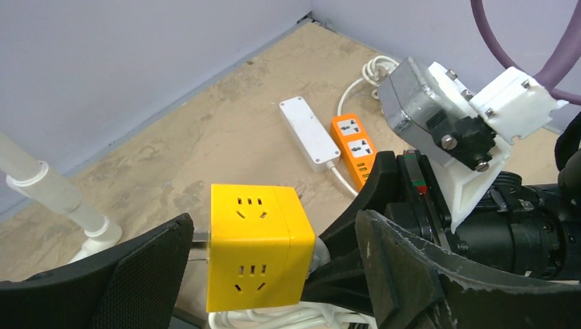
To place the orange power strip at (x=349, y=136) at the yellow cube socket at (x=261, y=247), which direction across the image would it travel, left or right?
Answer:
left
Depth from the camera, the yellow cube socket as reference: is the orange power strip at (x=349, y=136) farther or closer?
Answer:
farther
Based on the image, is the yellow cube socket less than 3.1 cm across? Answer yes or no.
Answer:
no
Ignoring left and right, is the orange power strip at (x=349, y=136) up or down from the yellow cube socket in the picture?
Answer:
up
